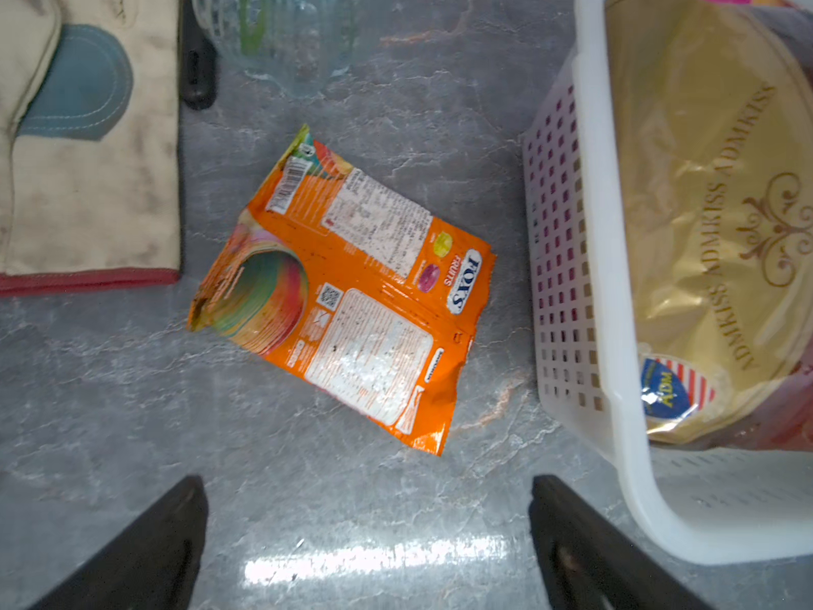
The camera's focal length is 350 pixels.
(1) If the image centre were the origin and the x-axis pointed right, would the white basket located at x=723, y=506's x value be negative or positive?
Solution: Positive
(2) Which side of the image is free of the white basket located at x=723, y=506, right or left?
Solution: Left
